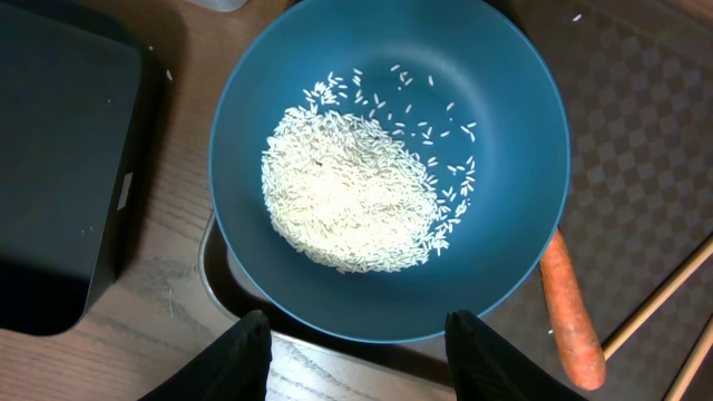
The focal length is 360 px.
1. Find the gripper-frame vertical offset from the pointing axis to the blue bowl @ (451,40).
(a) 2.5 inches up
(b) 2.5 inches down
a
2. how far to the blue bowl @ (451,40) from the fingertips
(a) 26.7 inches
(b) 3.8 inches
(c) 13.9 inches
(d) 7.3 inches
d
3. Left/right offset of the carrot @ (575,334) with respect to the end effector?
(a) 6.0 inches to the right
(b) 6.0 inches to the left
a
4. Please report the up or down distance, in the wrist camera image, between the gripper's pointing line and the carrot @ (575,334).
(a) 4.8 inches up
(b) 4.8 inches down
b
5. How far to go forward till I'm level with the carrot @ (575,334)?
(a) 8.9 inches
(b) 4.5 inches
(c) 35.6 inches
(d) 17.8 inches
b
